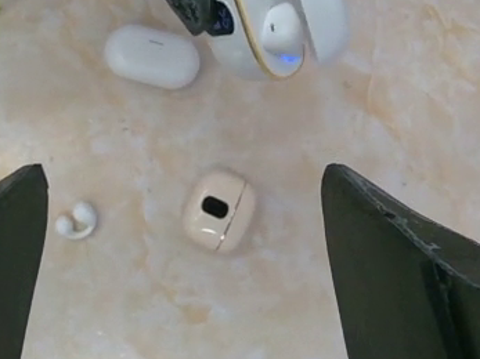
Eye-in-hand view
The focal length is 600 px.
Measure the straight-line distance from the small beige case at <219, 209> to the loose earbud at <76, 218>.
1) 9.6 centimetres
2) 16.5 centimetres
3) 28.3 centimetres
4) 48.5 centimetres
1
How wide is the closed white case at <151, 54>, for grasping purposes?
1) 1.9 centimetres
2) 3.9 centimetres
2
How long would a straight line from the charging case at <277, 3> to the closed white case at <151, 54> be?
1) 23.2 centimetres
2) 14.0 centimetres
3) 38.5 centimetres
1
distance from camera to the loose earbud at <76, 218>?
1) 40.2 centimetres
2) 21.5 centimetres
1
longest dimension the closed white case at <151, 54>
1) 6.8 centimetres
2) 4.4 centimetres
1
